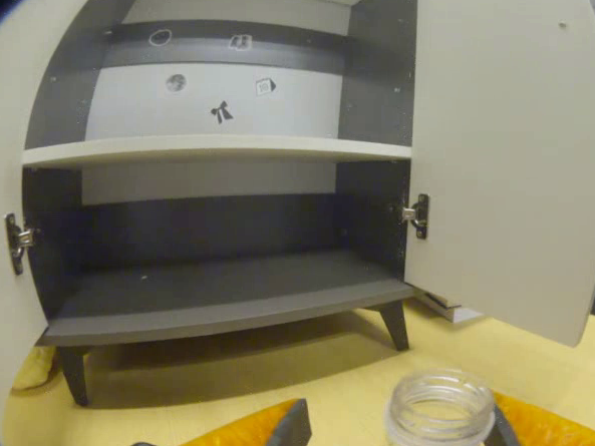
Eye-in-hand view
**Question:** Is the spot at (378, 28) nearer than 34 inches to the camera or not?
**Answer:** yes

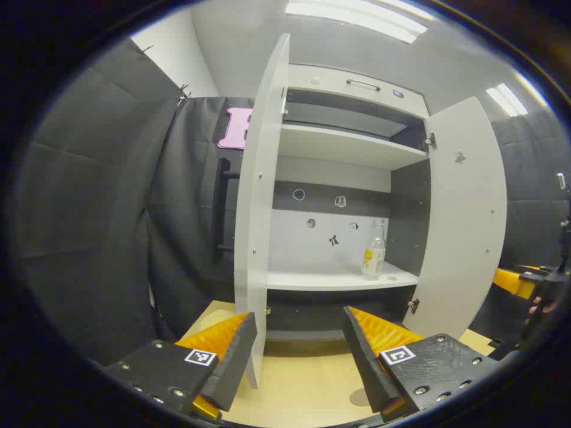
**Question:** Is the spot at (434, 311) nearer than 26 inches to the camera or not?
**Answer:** yes

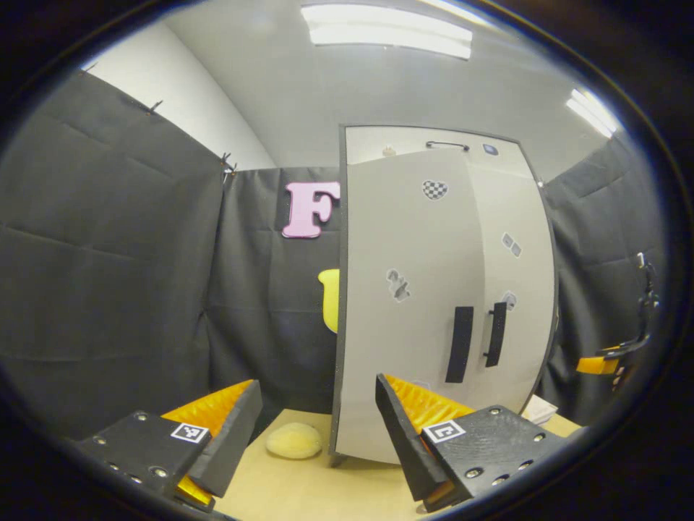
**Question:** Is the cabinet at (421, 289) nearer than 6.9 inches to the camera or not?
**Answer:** no

